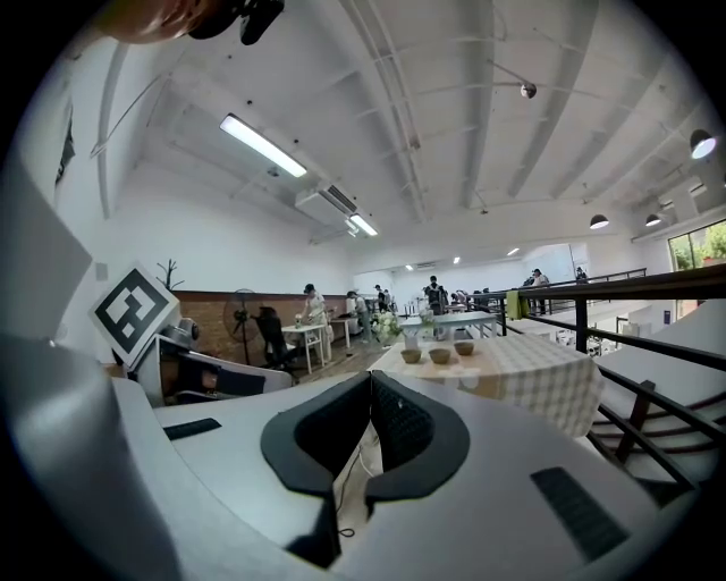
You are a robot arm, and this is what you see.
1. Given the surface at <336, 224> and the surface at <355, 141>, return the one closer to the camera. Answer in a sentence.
Depth-wise, of the surface at <336, 224> and the surface at <355, 141>, the nearer is the surface at <355, 141>.
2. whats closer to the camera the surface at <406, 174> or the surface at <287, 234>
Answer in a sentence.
Depth-wise, of the surface at <406, 174> and the surface at <287, 234>, the nearer is the surface at <406, 174>.
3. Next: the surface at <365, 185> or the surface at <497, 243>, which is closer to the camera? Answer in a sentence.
For the surface at <365, 185> versus the surface at <497, 243>, closer to the camera is the surface at <365, 185>.
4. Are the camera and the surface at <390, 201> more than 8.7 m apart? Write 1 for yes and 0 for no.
0
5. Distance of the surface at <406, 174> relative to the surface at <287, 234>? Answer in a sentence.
The real-world distance between the surface at <287, 234> and the surface at <406, 174> is approximately 2.71 m.
